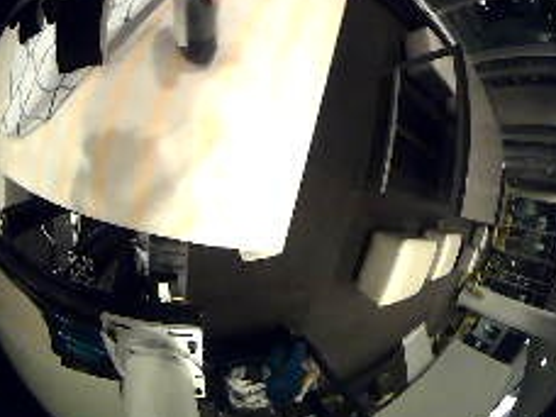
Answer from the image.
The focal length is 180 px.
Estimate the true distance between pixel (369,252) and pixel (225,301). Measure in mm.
1055 millimetres
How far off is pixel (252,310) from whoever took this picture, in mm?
1121 millimetres
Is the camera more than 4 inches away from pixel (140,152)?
Yes
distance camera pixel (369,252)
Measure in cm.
130.8 centimetres
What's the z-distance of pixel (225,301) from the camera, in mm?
1043 millimetres
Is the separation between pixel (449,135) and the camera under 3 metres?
Yes
